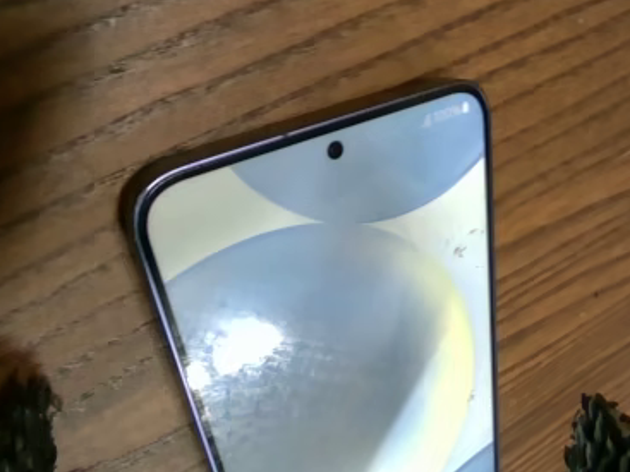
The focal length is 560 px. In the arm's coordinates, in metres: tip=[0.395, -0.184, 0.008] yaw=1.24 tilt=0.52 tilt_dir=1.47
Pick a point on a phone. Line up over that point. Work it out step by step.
Phone: at (311, 234)
Going straight down, the gripper lands at: (268, 379)
Offset right in the picture ≈ 0.009 m
Offset up in the picture ≈ 0.029 m
Picture right, in the arm's axes = (cos(yaw), sin(yaw)) = (cos(1.24), sin(1.24)) = (0.325, 0.946)
Picture up, in the arm's axes = (-sin(yaw), cos(yaw)) = (-0.946, 0.325)
Move = offset right × picture right + offset up × picture up = 0.009 × (0.325, 0.946) + 0.029 × (-0.946, 0.325) = (-0.025, 0.018) m
Goal = tip + move = (0.395, -0.184) + (-0.025, 0.018) = (0.370, -0.166) m
Distance to move = √((-0.025)² + 0.018²) = 0.031 m
Lined up before moving (within 0.02 m)? 0.031 ≥ 0.02, so no
